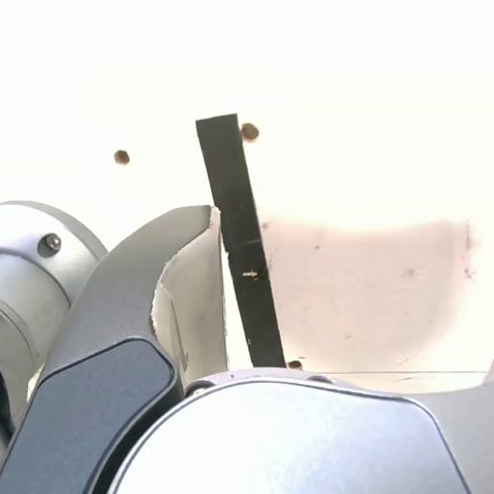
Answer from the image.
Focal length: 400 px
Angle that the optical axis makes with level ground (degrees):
62
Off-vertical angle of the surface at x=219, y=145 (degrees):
90
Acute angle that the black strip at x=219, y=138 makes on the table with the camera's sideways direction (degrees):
79
